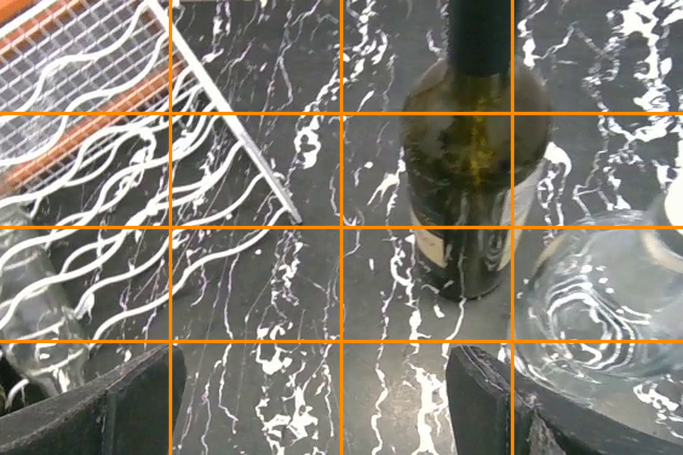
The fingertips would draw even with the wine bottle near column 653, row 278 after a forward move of 6.0 centimeters.
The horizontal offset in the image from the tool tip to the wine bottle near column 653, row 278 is 13.7 centimeters right.
